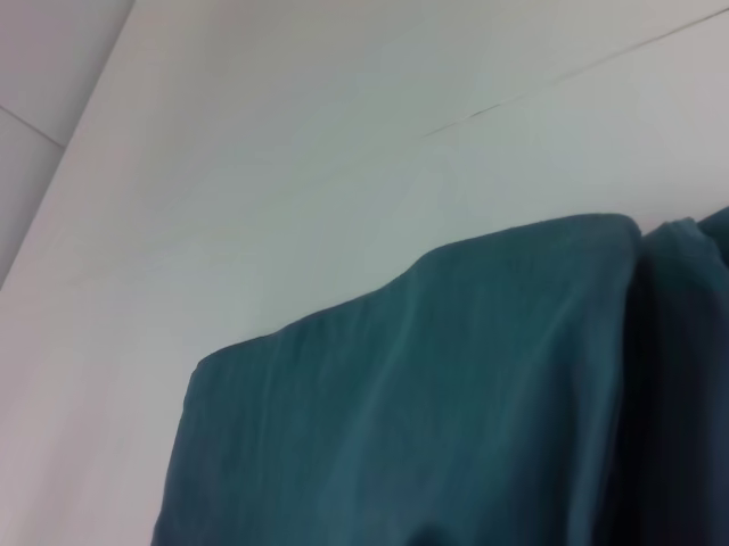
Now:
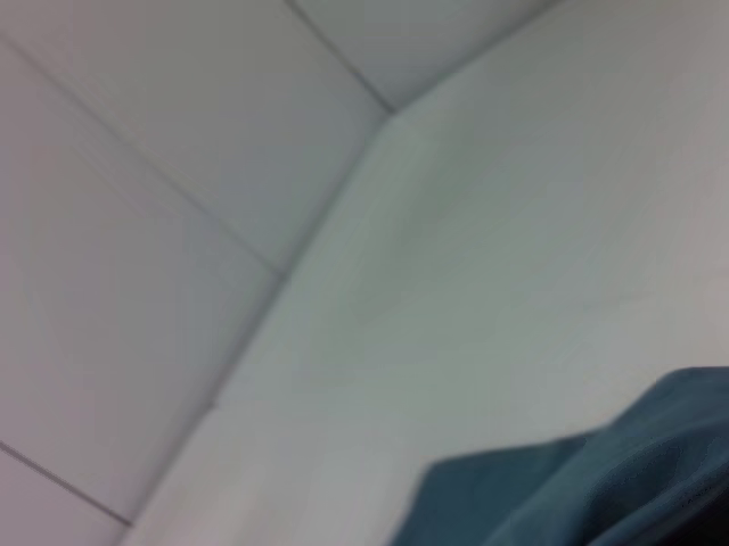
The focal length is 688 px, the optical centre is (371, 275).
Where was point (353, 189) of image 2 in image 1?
[135, 33]
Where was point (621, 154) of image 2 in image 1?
out of view
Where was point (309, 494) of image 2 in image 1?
[112, 400]
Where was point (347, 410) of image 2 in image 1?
[151, 294]
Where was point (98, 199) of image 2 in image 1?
out of view
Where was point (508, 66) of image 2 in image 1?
out of view
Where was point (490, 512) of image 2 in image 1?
[335, 393]
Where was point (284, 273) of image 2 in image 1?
[59, 142]
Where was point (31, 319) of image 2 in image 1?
out of view
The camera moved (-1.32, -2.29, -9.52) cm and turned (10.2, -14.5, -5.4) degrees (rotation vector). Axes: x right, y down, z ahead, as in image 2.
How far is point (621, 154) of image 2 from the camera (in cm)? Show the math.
In image 1: out of view, so can't triangulate
Depth ≈ 54.5 cm
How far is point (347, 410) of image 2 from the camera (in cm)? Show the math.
In image 1: (151, 294)
Lens distortion: small
With the camera's turn undone = (151, 294) rotated by (-10.2, 14.5, 5.4) degrees = (324, 403)
Parallax in x = 324 − 347 = -23 px
Pixels from centre = 324 − 371 = -47 px
Depth = (focal length × move right − pixels from centre × move ahead) ÷ parallax = (688 × (-1.32) − (-47) × (-9.52)) ÷ (-23) = (-908.16 − 447.44) ÷ (-23) = -1355.6 ÷ (-23) = 58.9 cm
